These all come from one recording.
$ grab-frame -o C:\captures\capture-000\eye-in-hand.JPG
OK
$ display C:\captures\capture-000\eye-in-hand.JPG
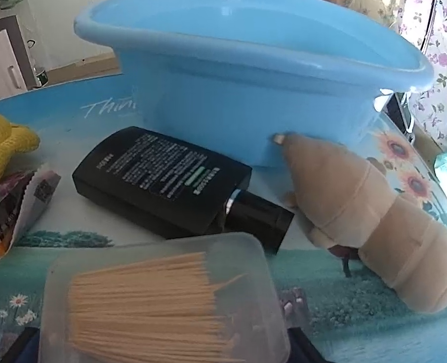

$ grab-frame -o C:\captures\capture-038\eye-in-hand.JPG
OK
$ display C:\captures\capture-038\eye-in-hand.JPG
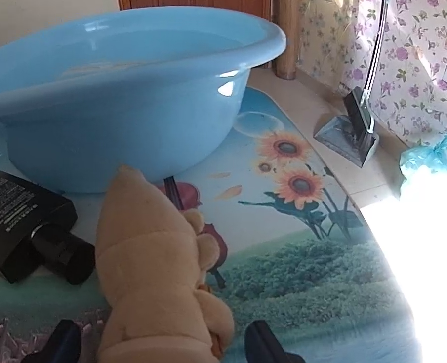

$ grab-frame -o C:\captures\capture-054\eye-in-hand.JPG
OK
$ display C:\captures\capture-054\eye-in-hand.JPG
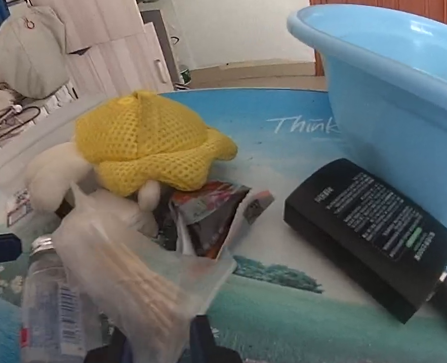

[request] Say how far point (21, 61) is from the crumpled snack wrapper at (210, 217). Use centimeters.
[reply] From point (21, 61) to the crumpled snack wrapper at (210, 217) it is 89.6 centimeters.
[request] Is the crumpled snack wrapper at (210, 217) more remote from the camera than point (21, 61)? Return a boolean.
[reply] False
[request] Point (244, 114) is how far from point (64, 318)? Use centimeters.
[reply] In the real scene, point (64, 318) and point (244, 114) are separated by 22.4 centimeters, point to point.
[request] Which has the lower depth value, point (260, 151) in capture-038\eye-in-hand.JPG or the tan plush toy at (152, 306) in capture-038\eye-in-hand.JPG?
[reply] Comparing point (260, 151) in capture-038\eye-in-hand.JPG with the tan plush toy at (152, 306) in capture-038\eye-in-hand.JPG, the nearer to the camera is the tan plush toy at (152, 306) in capture-038\eye-in-hand.JPG.
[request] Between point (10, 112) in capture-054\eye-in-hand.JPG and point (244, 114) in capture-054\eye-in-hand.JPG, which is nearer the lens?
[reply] Between point (244, 114) in capture-054\eye-in-hand.JPG and point (10, 112) in capture-054\eye-in-hand.JPG, the one closer to the camera is point (244, 114) in capture-054\eye-in-hand.JPG.
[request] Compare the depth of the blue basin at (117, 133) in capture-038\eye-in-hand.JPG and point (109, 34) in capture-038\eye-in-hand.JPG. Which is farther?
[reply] Comparing point (109, 34) in capture-038\eye-in-hand.JPG and the blue basin at (117, 133) in capture-038\eye-in-hand.JPG, the more distant object is point (109, 34) in capture-038\eye-in-hand.JPG.
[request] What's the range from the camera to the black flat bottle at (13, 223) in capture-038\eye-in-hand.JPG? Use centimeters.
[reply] The black flat bottle at (13, 223) in capture-038\eye-in-hand.JPG lies at roughly 13.6 centimeters from the camera.
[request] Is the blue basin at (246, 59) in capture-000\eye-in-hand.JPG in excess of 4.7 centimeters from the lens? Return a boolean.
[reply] True
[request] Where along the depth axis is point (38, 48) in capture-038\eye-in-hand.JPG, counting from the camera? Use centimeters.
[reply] The range from the camera to point (38, 48) in capture-038\eye-in-hand.JPG is 24.9 centimeters.
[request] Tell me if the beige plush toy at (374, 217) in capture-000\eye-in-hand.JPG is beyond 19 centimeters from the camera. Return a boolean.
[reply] False
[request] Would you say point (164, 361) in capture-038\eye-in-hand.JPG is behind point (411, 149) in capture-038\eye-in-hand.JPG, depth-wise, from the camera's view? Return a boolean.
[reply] False
